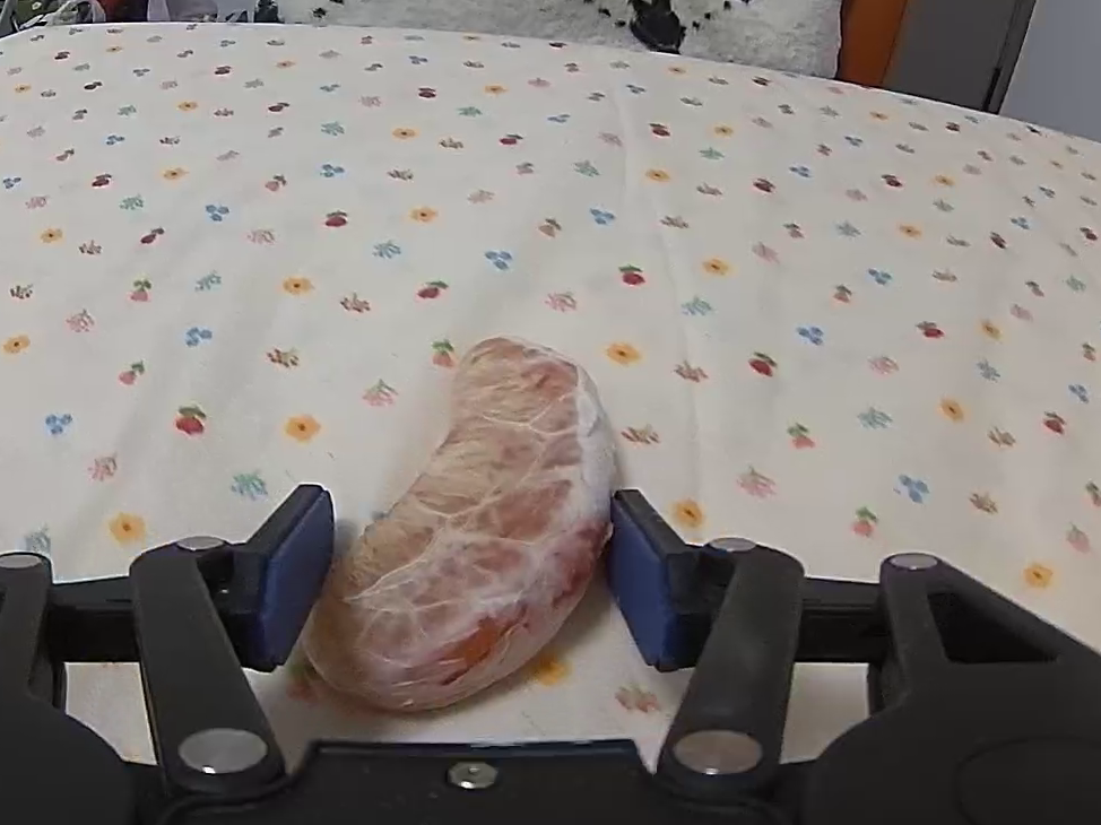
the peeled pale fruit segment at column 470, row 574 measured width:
33mm
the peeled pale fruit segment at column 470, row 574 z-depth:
122mm
